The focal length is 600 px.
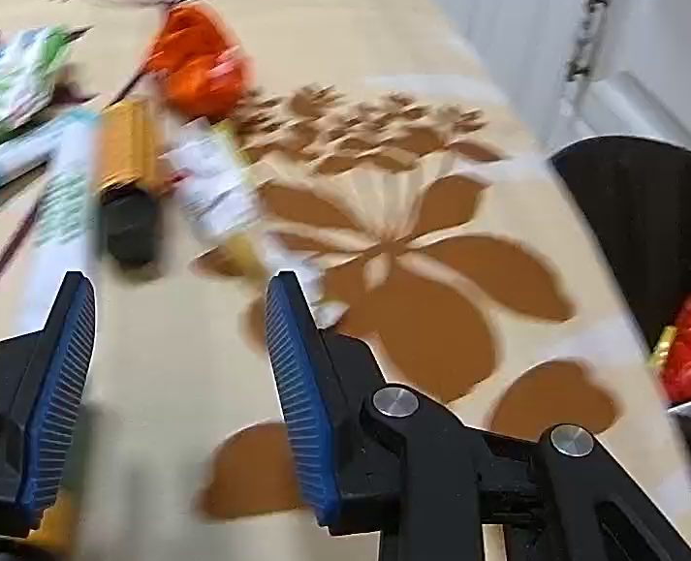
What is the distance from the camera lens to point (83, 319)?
0.105 m

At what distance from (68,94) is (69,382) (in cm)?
21.0

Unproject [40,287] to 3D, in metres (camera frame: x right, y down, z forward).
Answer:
(-0.096, 0.005, 0.174)

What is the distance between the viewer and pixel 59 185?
0.197 m

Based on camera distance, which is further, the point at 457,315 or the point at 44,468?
the point at 457,315

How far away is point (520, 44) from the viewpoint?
31.89 inches

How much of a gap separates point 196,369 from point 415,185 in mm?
118

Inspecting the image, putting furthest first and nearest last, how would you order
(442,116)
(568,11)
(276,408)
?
(568,11)
(442,116)
(276,408)

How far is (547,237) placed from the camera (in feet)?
0.751

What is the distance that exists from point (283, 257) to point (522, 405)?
89mm

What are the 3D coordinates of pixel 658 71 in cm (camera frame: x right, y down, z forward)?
(35.7, -19.6, 56.4)

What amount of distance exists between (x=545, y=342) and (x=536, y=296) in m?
0.020

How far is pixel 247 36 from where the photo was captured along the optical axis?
308mm

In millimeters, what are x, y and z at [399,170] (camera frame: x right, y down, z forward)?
(23, -45, 245)

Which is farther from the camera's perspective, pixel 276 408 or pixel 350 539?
pixel 276 408

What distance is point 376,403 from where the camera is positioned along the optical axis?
0.283 ft

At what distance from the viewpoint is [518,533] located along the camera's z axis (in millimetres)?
81

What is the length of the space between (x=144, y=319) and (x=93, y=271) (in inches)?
1.01

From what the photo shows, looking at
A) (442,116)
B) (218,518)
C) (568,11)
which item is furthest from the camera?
(568,11)

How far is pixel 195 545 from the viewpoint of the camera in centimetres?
13.8

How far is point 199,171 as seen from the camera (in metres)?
0.206

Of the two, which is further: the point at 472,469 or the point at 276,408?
the point at 276,408

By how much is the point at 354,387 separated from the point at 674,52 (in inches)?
24.12
